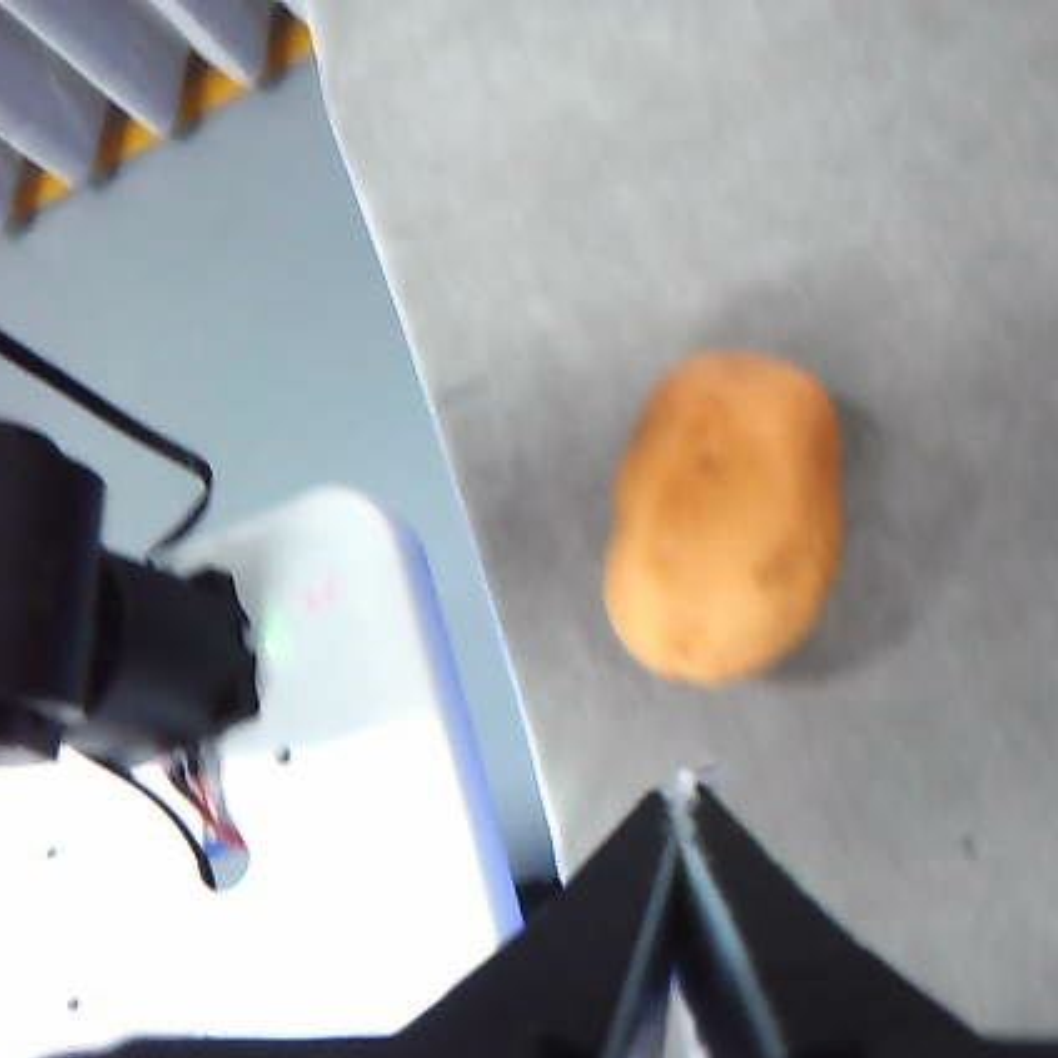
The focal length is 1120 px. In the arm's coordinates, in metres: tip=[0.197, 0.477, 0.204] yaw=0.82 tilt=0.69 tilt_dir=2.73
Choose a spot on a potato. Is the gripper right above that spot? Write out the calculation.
Potato: pixel (726, 523)
Where the gripper would land: (857, 872)
Offset right in the image ≈ -0.025 m
Offset up in the image ≈ 0.082 m
Image right, in the arm's axes = (cos(yaw), sin(yaw)) = (cos(0.82), sin(0.82)) = (0.682, 0.731)
Image up, in the arm's axes = (-sin(yaw), cos(yaw)) = (-0.731, 0.682)
Move = offset right × image right + offset up × image up = -0.025 × (0.682, 0.731) + 0.082 × (-0.731, 0.682) = (-0.077, 0.038) m
New position = tip + move = (0.197, 0.477) + (-0.077, 0.038) = (0.120, 0.515) m
Distance to move = √((-0.077)² + 0.038²) = 0.086 m
Lined up (within 0.02 m)? 0.086 ≥ 0.02, so no
